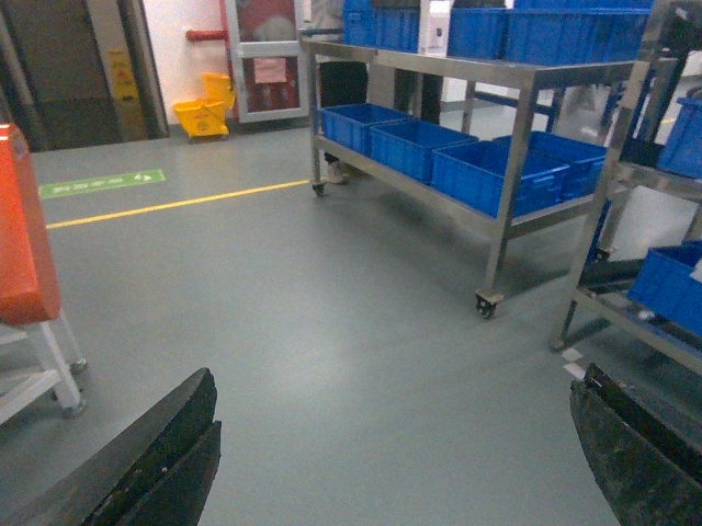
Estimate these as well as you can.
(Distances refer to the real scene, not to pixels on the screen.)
What distance is there between pixel (x=674, y=430) and pixel (x=522, y=208)? Round it.
1.6 m
What distance is pixel (x=677, y=166) from the camera at? Round it.
1.1 m
camera to pixel (x=531, y=351) distance pls
Round it.
1.5 m
Would you say pixel (x=674, y=430) or pixel (x=533, y=102) is farther from the camera?
Pixel (x=533, y=102)
depth of pixel (x=668, y=263)
Round it.
1.3 m
Estimate the real-world distance between pixel (x=531, y=351) and pixel (x=533, y=102). Round it.
0.8 m
Pixel (x=522, y=208) is how far from the camera? Round it.
1.6 m
